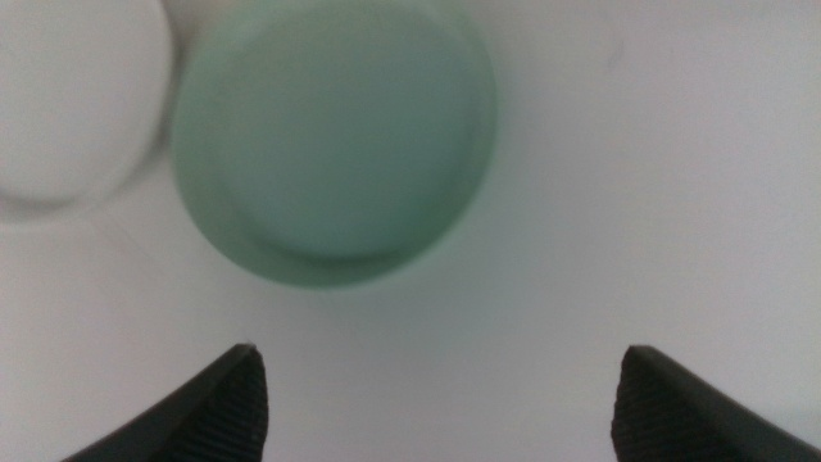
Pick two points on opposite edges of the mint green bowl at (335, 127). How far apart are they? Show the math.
Real span ≈ 18.3 cm
Edges: (172, 143), (491, 143)
Span in the image = 491 − 172 = 319 px
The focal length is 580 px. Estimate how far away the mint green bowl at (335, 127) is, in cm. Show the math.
Depth = focal length × real span ÷ span in the image = 580 × 18.3 ÷ 319 = 33.3 cm
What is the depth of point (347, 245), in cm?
31.5
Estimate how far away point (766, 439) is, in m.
0.081
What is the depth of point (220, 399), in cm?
9.4
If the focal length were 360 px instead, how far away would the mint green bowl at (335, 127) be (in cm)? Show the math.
Depth = focal length × real span ÷ span in the image = 360 × 18.3 ÷ 319 = 20.7 cm
